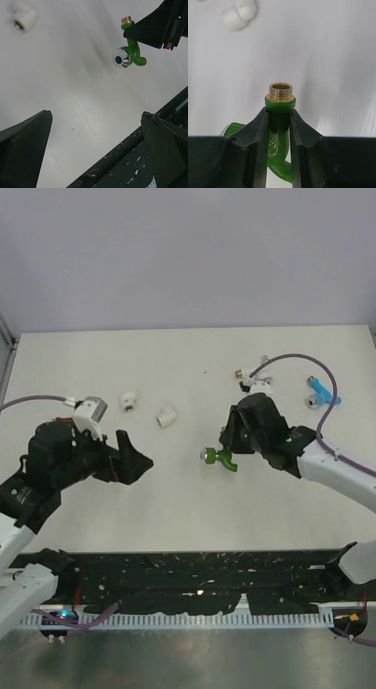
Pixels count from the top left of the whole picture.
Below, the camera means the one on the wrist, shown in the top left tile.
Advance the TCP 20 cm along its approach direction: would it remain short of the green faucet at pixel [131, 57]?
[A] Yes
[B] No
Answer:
[B]
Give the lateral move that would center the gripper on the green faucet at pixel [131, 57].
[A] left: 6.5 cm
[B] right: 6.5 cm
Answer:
[B]
